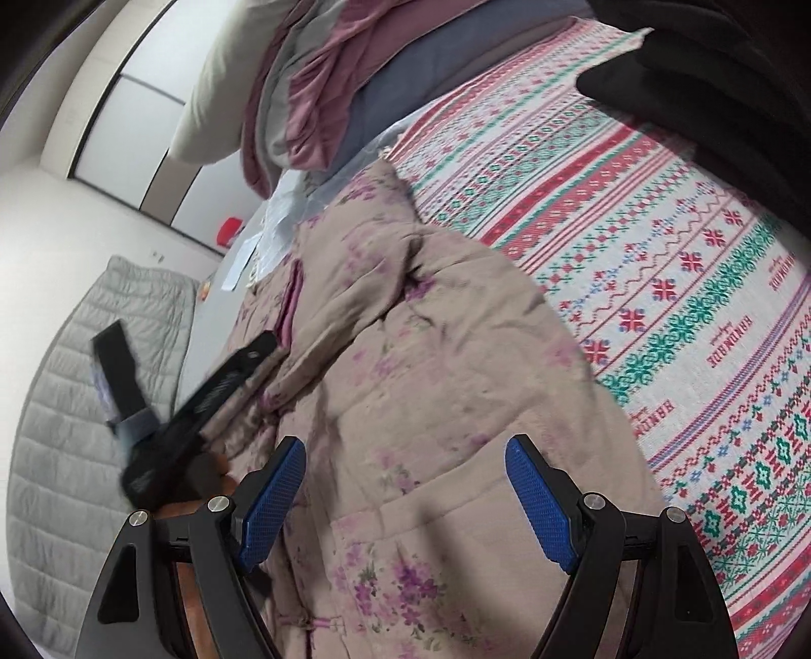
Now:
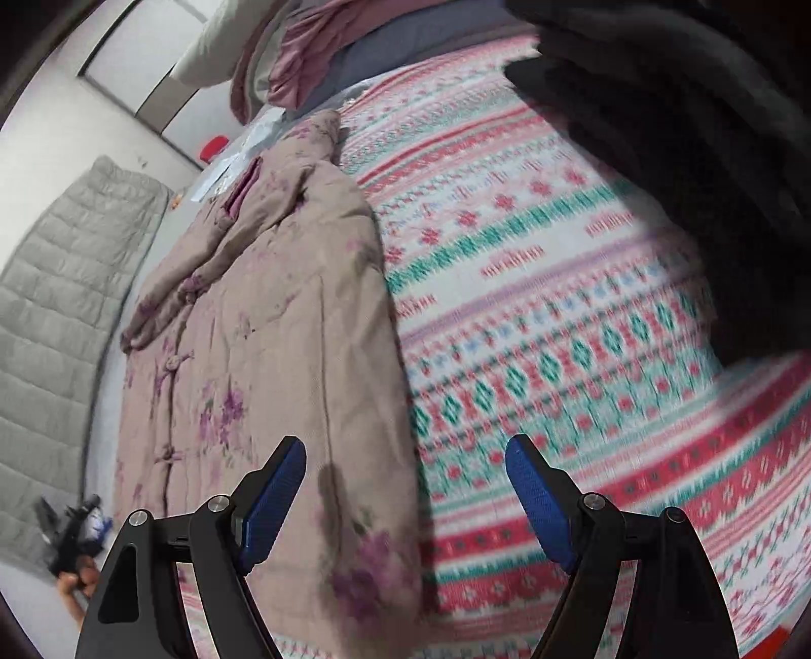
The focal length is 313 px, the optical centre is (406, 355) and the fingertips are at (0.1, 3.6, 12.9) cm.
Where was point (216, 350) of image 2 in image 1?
[352, 504]
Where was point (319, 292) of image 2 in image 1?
[546, 432]
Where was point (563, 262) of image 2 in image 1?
[771, 331]
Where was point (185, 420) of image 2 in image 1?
[320, 582]
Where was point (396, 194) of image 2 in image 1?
[547, 261]
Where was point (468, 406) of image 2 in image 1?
[726, 514]
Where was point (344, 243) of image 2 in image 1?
[552, 353]
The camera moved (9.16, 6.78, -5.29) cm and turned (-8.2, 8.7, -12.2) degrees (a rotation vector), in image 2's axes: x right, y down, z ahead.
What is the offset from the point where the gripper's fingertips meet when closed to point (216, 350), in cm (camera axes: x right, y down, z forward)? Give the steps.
Match in image 1: (352, 504)
Lens distortion: too large to triangulate
Depth ≈ 25.6 cm
Right of the camera ≈ -18.0 cm
Down from the camera ≈ -0.4 cm
Offset = (right, down, depth) − fingertips = (-18.0, -0.4, 25.6) − (0.1, 3.6, 12.9) = (-18.1, -4.0, 12.7) cm
Would the fingertips close on that exact spot? no
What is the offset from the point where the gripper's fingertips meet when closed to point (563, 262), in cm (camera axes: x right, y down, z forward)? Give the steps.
Match in image 1: (771, 331)
Lens distortion: too large to triangulate
Depth ≈ 15.9 cm
Right of the camera ≈ 9.0 cm
Down from the camera ≈ -5.4 cm
Offset = (right, down, depth) − fingertips = (9.0, -5.4, 15.9) − (0.1, 3.6, 12.9) = (8.9, -9.0, 3.0) cm
Would the fingertips close on that exact spot? no
